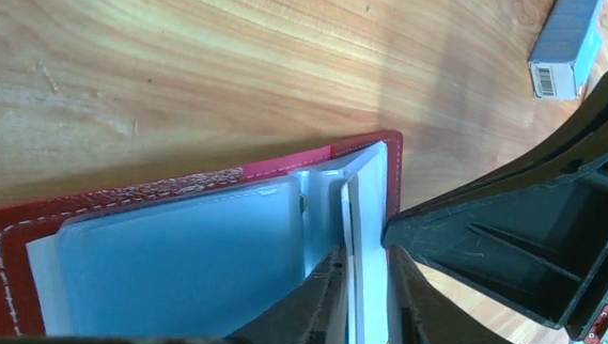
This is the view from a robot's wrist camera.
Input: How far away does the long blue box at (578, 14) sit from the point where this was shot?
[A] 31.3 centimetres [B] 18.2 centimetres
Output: [A]
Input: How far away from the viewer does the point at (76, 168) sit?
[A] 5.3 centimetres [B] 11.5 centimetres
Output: [B]
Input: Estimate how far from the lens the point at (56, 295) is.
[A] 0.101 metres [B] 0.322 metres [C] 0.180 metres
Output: [A]
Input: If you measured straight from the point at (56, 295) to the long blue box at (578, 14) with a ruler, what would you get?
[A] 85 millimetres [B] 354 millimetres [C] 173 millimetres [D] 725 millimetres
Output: [B]
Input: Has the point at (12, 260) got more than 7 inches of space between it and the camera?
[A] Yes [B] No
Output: [B]
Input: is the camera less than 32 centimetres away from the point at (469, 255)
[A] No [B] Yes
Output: [B]
